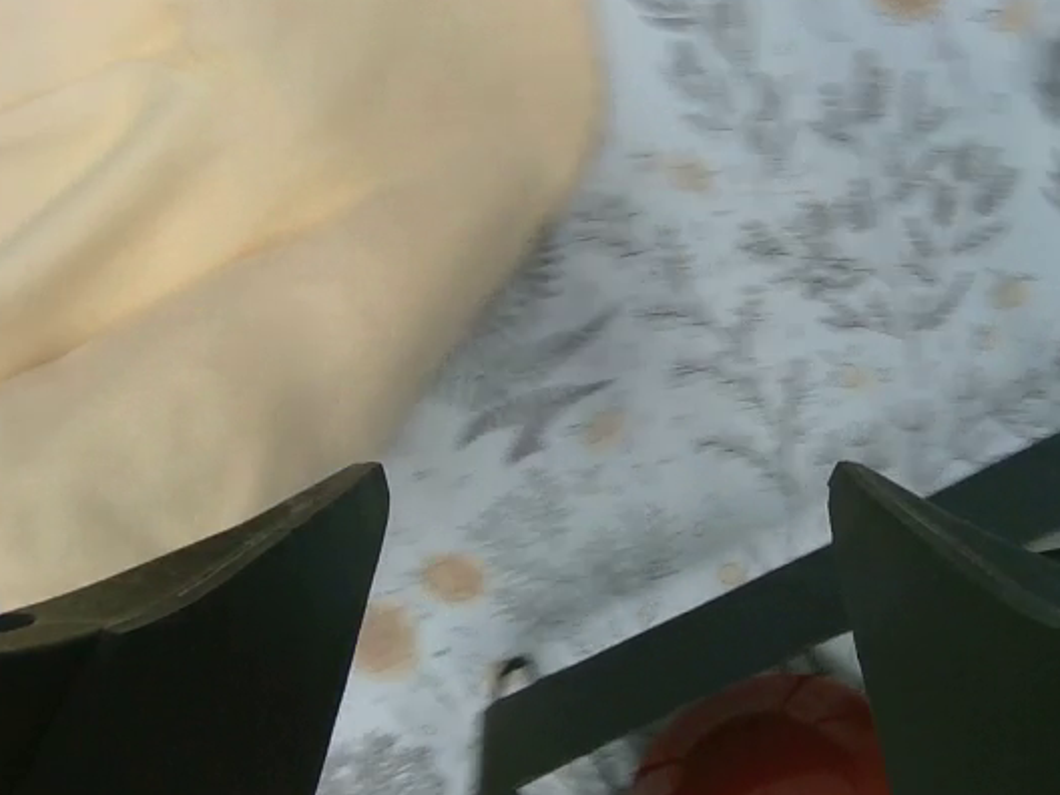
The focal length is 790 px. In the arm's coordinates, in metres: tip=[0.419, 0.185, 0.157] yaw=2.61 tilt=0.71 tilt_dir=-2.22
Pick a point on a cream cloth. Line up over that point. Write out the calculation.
Cream cloth: at (280, 121)
Where the gripper would land: (572, 370)
Gap right in the image ≈ -0.096 m
Gap up in the image ≈ 0.086 m
Image right, in the arm's axes = (cos(yaw), sin(yaw)) = (cos(2.61), sin(2.61)) = (-0.862, 0.507)
Image up, in the arm's axes = (-sin(yaw), cos(yaw)) = (-0.507, -0.862)
Move = gap right · image right + gap up · image up = -0.096 · (-0.862, 0.507) + 0.086 · (-0.507, -0.862) = (0.039, -0.123) m
New position = tip + move = (0.419, 0.185) + (0.039, -0.123) = (0.458, 0.062) m
Length of the move = √(0.039² + (-0.123)²) = 0.129 m
Lined up to begin with (within 0.02 m)? 0.129 ≥ 0.02, so no
